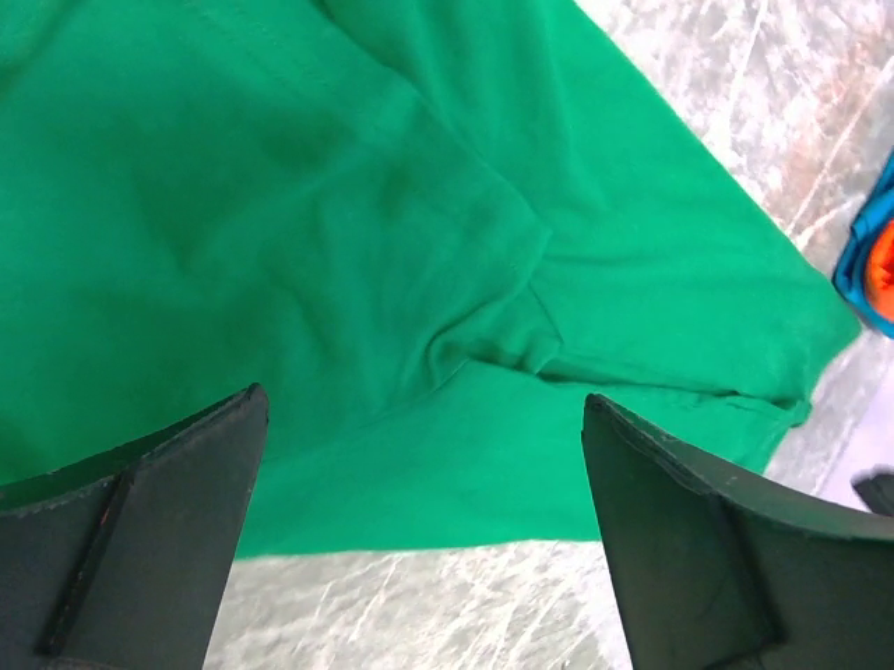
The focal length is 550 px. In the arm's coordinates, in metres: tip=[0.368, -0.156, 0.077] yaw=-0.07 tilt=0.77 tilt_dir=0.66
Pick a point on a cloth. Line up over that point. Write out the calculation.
Cloth: pixel (429, 219)
Where the gripper would land: (326, 331)
Offset right in the image: about 0.043 m
Offset up in the image: about 0.036 m
Image right, in the arm's axes = (cos(yaw), sin(yaw)) = (cos(-0.07), sin(-0.07)) = (0.998, -0.070)
Image up, in the arm's axes = (-sin(yaw), cos(yaw)) = (0.070, 0.998)
Move = offset right * image right + offset up * image up = 0.043 * (0.998, -0.070) + 0.036 * (0.070, 0.998) = (0.045, 0.033) m
Target = tip + move = (0.368, -0.156) + (0.045, 0.033) = (0.413, -0.123) m
Distance to move = sqrt(0.045^2 + 0.033^2) = 0.056 m
Lined up before moving (within 0.02 m)? 0.056 >= 0.02, so no
